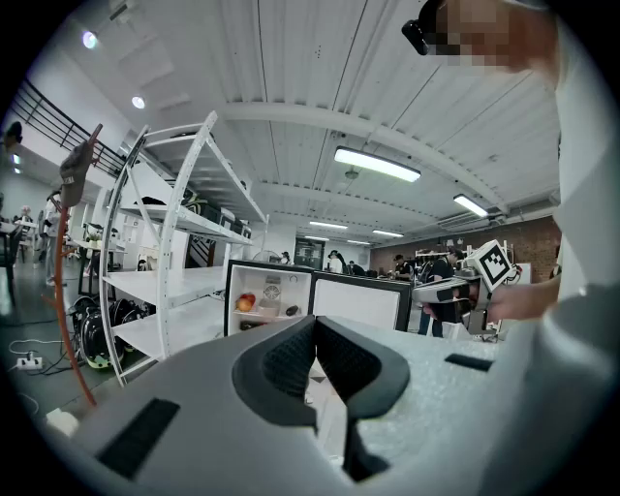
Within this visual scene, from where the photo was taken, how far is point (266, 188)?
3.133 m

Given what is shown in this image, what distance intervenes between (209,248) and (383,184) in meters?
5.432

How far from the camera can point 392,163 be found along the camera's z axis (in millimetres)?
1487

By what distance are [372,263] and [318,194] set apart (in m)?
3.477

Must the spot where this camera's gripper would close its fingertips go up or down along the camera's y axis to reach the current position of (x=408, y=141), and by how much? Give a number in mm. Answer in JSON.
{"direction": "up", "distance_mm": 1291}

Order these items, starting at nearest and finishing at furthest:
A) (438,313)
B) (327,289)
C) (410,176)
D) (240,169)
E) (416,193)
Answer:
(438,313) → (327,289) → (410,176) → (240,169) → (416,193)

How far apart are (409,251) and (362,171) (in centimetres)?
344.9

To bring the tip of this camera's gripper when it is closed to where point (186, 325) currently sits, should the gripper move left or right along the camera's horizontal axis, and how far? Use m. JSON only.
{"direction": "left", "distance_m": 0.899}

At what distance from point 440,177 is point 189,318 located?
3.759 meters

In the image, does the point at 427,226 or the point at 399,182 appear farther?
the point at 427,226

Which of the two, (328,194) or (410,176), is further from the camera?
(328,194)

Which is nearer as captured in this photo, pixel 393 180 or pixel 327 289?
pixel 327 289

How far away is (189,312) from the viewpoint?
1.001 m

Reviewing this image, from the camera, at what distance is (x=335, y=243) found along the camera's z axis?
5.088m

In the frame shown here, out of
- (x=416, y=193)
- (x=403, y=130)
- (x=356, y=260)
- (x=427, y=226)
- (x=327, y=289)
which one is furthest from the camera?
(x=356, y=260)

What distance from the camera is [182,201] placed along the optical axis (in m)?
0.912

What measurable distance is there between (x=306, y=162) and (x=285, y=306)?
2.258m

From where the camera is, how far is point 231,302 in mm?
618

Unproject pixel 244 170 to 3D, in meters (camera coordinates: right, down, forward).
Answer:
(-1.209, -1.362, 2.338)

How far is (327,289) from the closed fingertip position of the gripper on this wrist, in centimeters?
50.4

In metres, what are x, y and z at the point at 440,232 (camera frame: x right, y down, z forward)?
(4.003, -0.381, 3.681)

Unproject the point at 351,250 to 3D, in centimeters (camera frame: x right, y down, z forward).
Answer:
(142.1, 18.7, 513.6)

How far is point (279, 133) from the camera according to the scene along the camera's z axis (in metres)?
1.656

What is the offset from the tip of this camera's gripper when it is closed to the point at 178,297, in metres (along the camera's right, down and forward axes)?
(-0.655, 0.204, 0.435)

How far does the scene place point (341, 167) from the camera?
2271mm

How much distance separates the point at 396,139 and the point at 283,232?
4.570 meters

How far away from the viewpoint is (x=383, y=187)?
2.675 m
